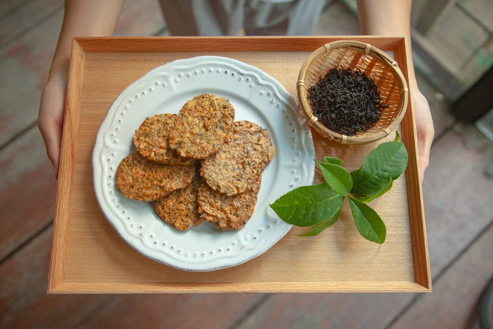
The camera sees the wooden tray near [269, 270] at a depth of 602mm.
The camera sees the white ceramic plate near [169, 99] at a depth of 631mm.
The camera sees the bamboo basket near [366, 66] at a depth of 626mm.
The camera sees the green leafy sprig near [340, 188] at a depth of 567mm.
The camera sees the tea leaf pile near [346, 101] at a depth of 600mm.
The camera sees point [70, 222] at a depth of 611mm.
